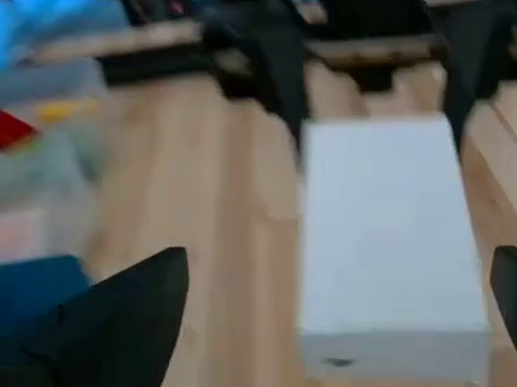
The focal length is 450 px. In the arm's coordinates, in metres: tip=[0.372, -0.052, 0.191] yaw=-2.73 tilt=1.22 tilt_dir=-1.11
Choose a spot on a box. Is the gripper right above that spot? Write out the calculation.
Box: pixel (387, 249)
Spot straight below the gripper: (360, 371)
Offset right in the picture ≈ 0.013 m
Offset up in the picture ≈ 0.033 m
Picture right, in the arm's axes = (cos(yaw), sin(yaw)) = (cos(-2.73), sin(-2.73)) = (-0.916, -0.400)
Picture up, in the arm's axes = (-sin(yaw), cos(yaw)) = (0.400, -0.916)
Move = offset right × picture right + offset up × picture up = 0.013 × (-0.916, -0.400) + 0.033 × (0.400, -0.916) = (0.001, -0.035) m
Target = tip + move = (0.372, -0.052) + (0.001, -0.035) = (0.373, -0.087) m
Distance to move = √(0.001² + (-0.035)²) = 0.035 m
Lined up (within 0.02 m)? 0.035 ≥ 0.02, so no
